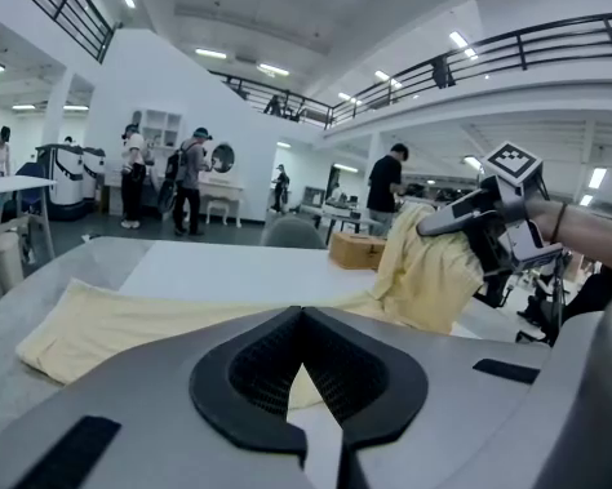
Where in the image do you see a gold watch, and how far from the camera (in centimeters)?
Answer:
can't see any gold watch
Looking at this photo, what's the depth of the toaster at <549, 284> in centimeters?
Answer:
not in this picture
